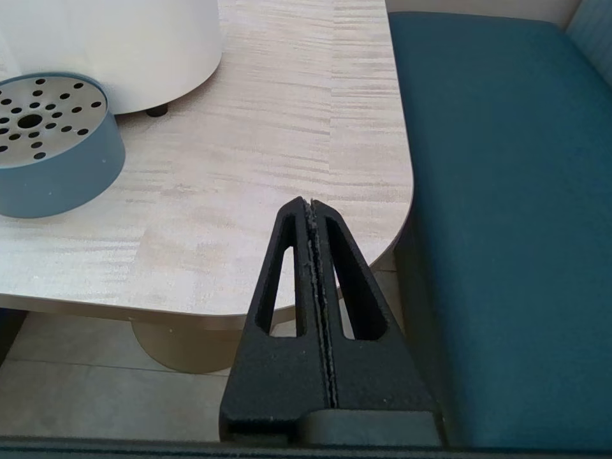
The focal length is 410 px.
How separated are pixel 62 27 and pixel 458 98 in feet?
2.873

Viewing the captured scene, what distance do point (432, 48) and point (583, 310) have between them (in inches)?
30.25

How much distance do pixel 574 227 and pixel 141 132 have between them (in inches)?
28.28

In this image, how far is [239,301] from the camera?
258mm

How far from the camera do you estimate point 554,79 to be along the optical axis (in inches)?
41.01

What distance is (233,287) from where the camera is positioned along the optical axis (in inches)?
10.40

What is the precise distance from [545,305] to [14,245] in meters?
0.676

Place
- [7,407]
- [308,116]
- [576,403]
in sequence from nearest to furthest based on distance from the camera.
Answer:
[308,116] < [576,403] < [7,407]

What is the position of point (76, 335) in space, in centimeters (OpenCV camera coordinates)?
(-59.9, 27.6, 101.4)

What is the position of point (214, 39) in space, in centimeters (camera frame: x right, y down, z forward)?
(-8.9, -18.3, 39.0)

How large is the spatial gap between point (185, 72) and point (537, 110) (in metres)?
0.867

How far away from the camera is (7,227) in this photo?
0.282 m

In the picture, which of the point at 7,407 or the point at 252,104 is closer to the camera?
the point at 252,104

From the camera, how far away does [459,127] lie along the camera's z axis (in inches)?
35.60

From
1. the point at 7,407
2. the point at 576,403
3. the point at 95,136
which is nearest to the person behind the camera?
the point at 95,136

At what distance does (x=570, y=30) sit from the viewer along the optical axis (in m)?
1.273

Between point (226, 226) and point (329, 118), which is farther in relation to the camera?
point (329, 118)

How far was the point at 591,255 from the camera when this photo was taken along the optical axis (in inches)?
27.67

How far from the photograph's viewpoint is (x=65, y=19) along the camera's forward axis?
0.288 meters

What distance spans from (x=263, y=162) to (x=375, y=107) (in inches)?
5.33

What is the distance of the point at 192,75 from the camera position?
1.219ft

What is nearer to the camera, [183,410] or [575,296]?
[575,296]

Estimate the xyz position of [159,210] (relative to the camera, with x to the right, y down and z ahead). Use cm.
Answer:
(-11.2, -1.4, 30.2)
